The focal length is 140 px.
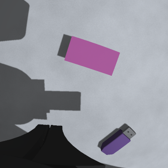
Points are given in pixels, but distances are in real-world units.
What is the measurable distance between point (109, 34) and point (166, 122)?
0.120m

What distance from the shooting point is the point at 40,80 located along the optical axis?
0.120 meters

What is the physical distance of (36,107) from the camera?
12.7 cm

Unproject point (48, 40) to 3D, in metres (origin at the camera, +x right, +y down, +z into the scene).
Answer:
(-0.030, -0.038, 0.110)

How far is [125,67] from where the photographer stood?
120 millimetres

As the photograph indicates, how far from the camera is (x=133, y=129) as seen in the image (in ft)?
0.456

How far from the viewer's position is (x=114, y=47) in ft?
0.374

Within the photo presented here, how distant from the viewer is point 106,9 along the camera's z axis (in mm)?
104

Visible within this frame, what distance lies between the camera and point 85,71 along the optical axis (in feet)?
0.391

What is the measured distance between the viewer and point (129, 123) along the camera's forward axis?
13.7 cm

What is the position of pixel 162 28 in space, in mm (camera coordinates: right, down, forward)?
(76, -53, 110)

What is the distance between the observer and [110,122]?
0.135 metres

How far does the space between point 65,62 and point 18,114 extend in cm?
7.5

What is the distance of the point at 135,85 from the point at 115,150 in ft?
0.240

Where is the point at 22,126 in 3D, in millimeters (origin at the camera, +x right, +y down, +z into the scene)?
(-67, 47, 134)

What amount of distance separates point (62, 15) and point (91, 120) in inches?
4.01
